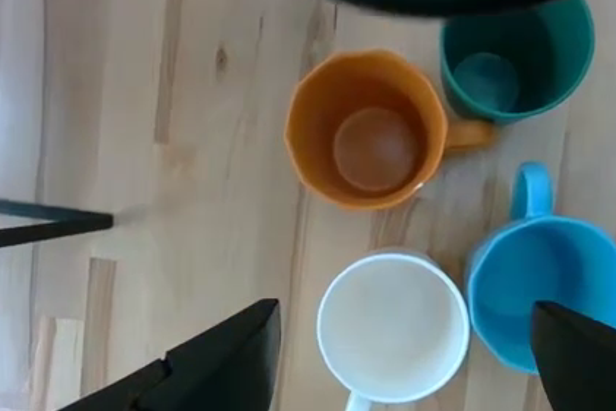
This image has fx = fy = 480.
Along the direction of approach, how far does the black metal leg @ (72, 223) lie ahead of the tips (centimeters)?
21.0

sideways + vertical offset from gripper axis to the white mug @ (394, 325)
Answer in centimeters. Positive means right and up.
0.8, -9.7

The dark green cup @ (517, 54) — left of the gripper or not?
no

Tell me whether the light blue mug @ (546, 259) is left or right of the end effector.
right

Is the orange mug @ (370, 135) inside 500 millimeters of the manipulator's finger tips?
yes

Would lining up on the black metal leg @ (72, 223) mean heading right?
no

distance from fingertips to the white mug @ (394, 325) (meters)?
0.190

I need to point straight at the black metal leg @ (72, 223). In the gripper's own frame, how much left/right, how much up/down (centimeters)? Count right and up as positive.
-21.2, -4.6

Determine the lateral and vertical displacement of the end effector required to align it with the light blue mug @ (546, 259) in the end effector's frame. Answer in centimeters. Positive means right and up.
12.1, -7.7

